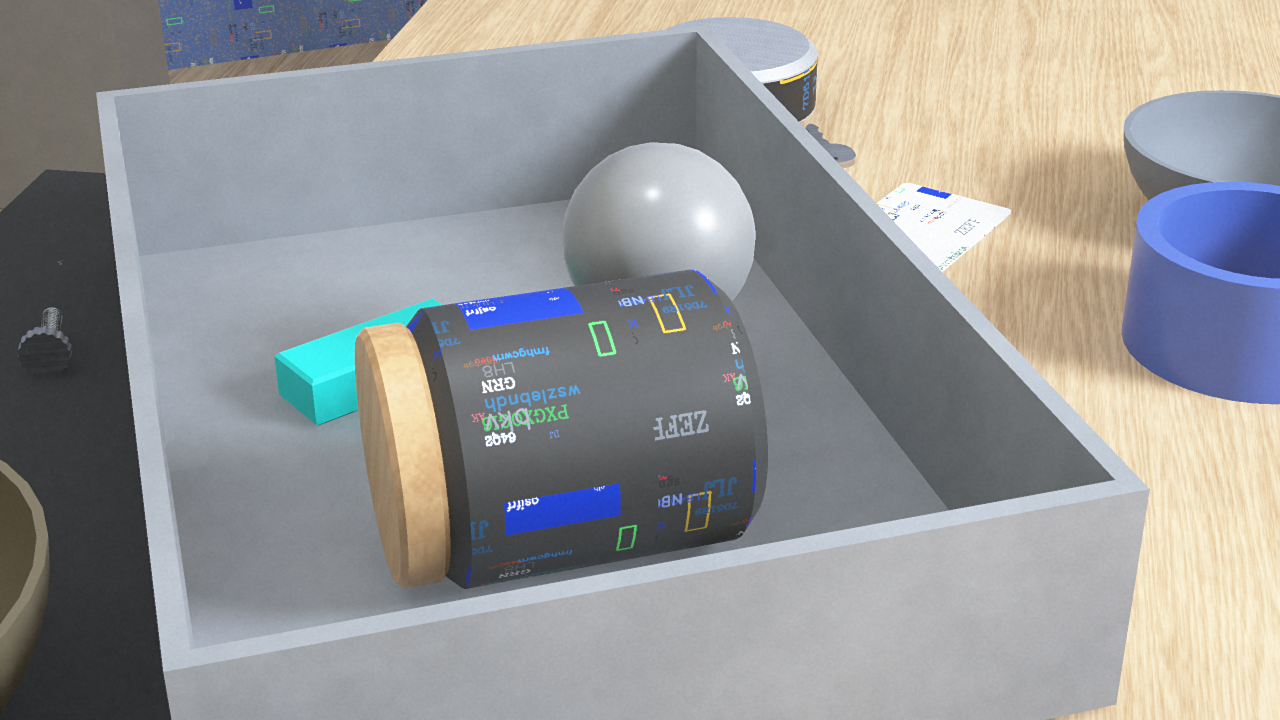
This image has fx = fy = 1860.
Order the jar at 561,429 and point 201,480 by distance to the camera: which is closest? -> the jar at 561,429
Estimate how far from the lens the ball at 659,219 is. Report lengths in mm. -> 610 millimetres
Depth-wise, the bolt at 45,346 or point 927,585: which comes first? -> point 927,585
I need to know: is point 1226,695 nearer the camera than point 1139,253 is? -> yes
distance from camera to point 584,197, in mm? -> 626 millimetres
